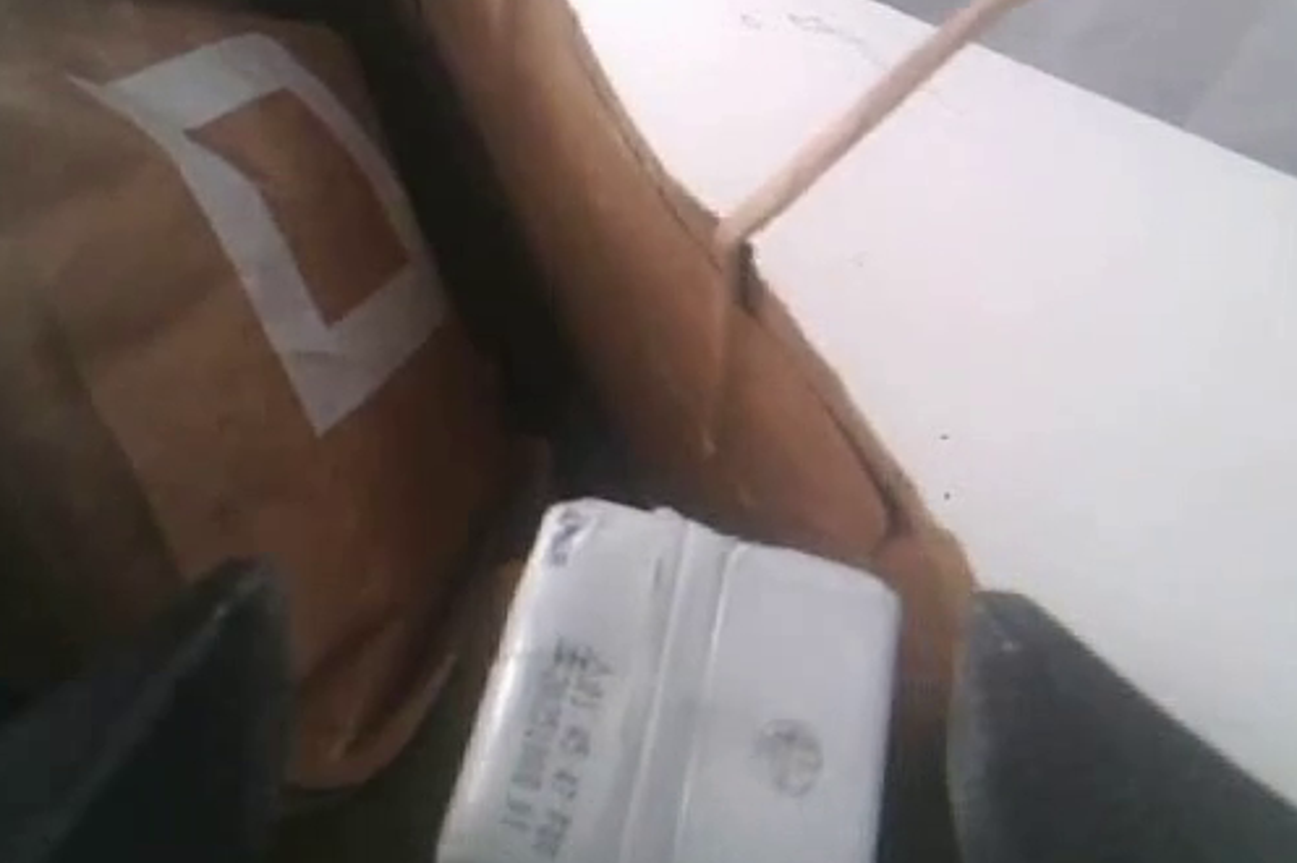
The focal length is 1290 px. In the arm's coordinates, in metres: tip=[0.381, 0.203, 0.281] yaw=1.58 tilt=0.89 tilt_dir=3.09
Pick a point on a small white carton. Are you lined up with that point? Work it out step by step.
Small white carton: at (675, 762)
Where the gripper would land if it went straight down: (604, 727)
Error right in the image ~ 0.008 m
Error up in the image ~ -0.003 m
Image right, in the arm's axes = (cos(yaw), sin(yaw)) = (cos(1.58), sin(1.58)) = (-0.009, 1.000)
Image up, in the arm's axes = (-sin(yaw), cos(yaw)) = (-1.000, -0.009)
Move = error right * image right + error up * image up = 0.008 * (-0.009, 1.000) + (-0.003) * (-1.000, -0.009) = (0.003, 0.008) m
New position = tip + move = (0.381, 0.203) + (0.003, 0.008) = (0.384, 0.211) m
Length of the move = sqrt(0.003**2 + 0.008**2) = 0.009 m
Lined up (within 0.02 m)? 0.009 < 0.02, so yes
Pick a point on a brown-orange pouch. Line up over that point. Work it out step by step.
Brown-orange pouch: at (142, 336)
Where the gripper would land if it went straight down: (604, 727)
Error right in the image ~ -0.065 m
Error up in the image ~ 0.059 m
Image right, in the arm's axes = (cos(yaw), sin(yaw)) = (cos(1.58), sin(1.58)) = (-0.009, 1.000)
Image up, in the arm's axes = (-sin(yaw), cos(yaw)) = (-1.000, -0.009)
Move = error right * image right + error up * image up = -0.065 * (-0.009, 1.000) + 0.059 * (-1.000, -0.009) = (-0.058, -0.066) m
New position = tip + move = (0.381, 0.203) + (-0.058, -0.066) = (0.323, 0.137) m
Length of the move = sqrt((-0.058)**2 + (-0.066)**2) = 0.088 m
Lined up before moving (within 0.02 m)? 0.088 >= 0.02, so no
